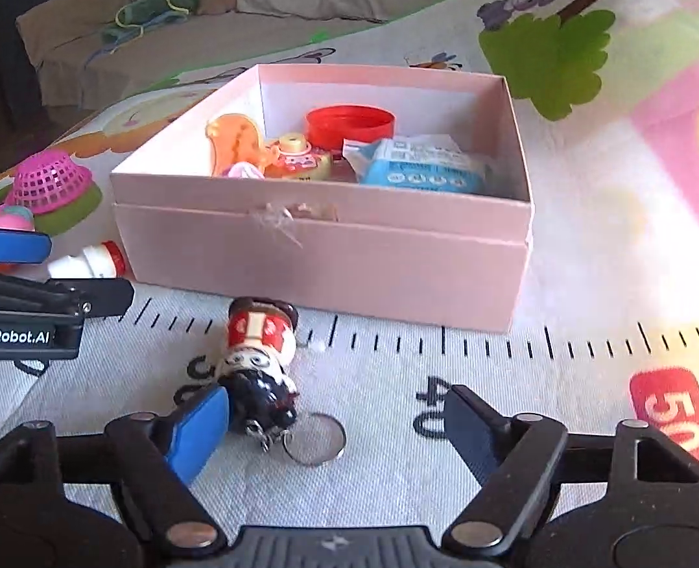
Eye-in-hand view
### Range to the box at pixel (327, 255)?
around 8.2 in

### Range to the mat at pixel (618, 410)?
around 6.9 in

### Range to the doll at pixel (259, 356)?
around 6.8 in

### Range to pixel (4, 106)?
around 69.0 in

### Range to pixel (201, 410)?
around 4.2 in

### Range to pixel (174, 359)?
around 8.3 in

